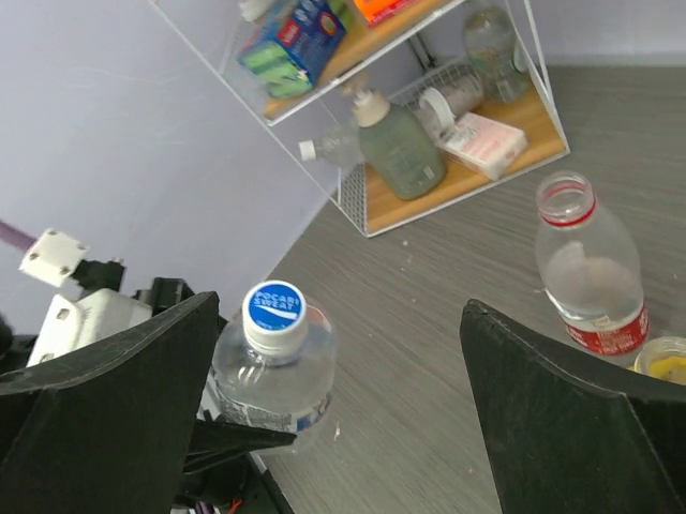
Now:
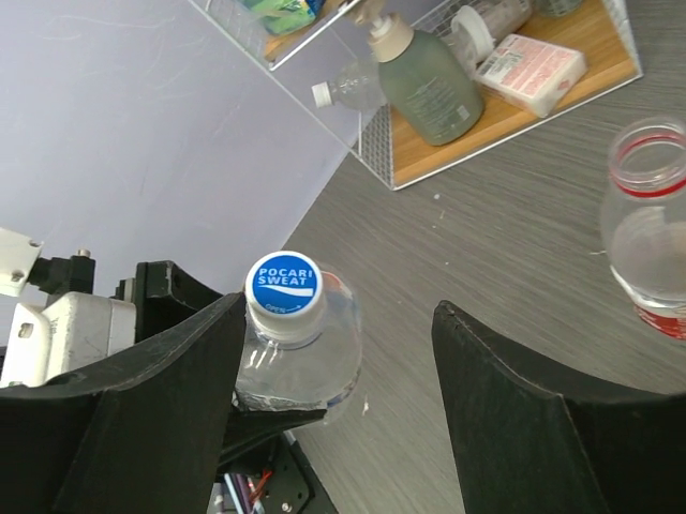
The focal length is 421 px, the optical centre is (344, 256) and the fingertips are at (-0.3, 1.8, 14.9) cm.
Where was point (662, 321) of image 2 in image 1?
[587, 337]
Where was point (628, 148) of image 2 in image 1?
[550, 193]
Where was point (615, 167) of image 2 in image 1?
[541, 205]
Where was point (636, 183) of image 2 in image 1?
[555, 216]
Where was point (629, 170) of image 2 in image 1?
[550, 206]
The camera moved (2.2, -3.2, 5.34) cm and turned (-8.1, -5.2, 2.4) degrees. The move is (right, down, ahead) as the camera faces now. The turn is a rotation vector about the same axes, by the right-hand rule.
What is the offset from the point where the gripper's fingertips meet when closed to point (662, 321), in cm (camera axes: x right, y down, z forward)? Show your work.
Same point in image 1: (587, 337)
Lens distortion: small
With the camera's turn undone = (587, 337) rotated by (8.1, 5.2, -2.4) degrees = (639, 268)
Disparity in y = 268 - 321 = -53 px
Pixels from centre = 268 - 256 = 12 px
Depth = (focal length * move down - pixels from centre * move ahead) / disparity = (421 * (-3.2) - 12 * 5.34) / (-53) = (-1347.2 - 64.08) / (-53) = -1411.28 / (-53) = 26.6 cm
Right of the camera ≈ 20.4 cm
Down from the camera ≈ 4.2 cm
From the fingertips = (right, down, depth) - fingertips = (20.4, 4.2, 26.6) - (-0.3, 1.8, 14.9) = (20.7, 2.4, 11.7) cm
Between the fingers? no
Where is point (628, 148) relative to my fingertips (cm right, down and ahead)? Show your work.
Same point in image 1: (550, 193)
Lens distortion: small
With the camera's turn undone = (550, 193) rotated by (8.1, 5.2, -2.4) degrees = (604, 115)
Disparity in y = 115 - 148 = -33 px
Pixels from centre = 115 - 256 = -141 px
Depth = (focal length * move down - pixels from centre * move ahead) / disparity = (421 * (-3.2) - (-141) * 5.34) / (-33) = (-1347.2 - (-752.94)) / (-33) = -594.26 / (-33) = 18.0 cm
Right of the camera ≈ 12.3 cm
Down from the camera ≈ -4.7 cm
From the fingertips = (right, down, depth) - fingertips = (12.3, -4.7, 18.0) - (-0.3, 1.8, 14.9) = (12.6, -6.5, 3.1) cm
Between the fingers? no
